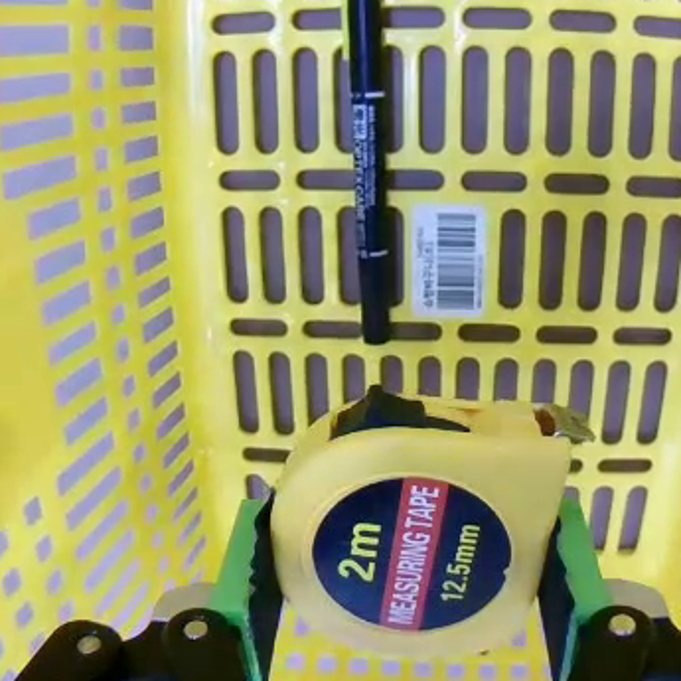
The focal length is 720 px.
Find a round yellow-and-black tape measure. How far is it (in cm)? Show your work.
Pixel: (421, 533)
Endpoints: (273, 508), (547, 538)
Size in the image = √((547 - 273)² + (538 - 508)²) = 276 px
Real size ≈ 4.9 cm
Depth = focal length × real size / size in the image = 720 × 4.9 / 276 = 12.8 cm
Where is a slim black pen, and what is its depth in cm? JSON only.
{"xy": [364, 135], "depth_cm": 21.8}
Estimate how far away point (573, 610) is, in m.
0.103
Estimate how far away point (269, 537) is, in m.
0.129
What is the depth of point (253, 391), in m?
0.266
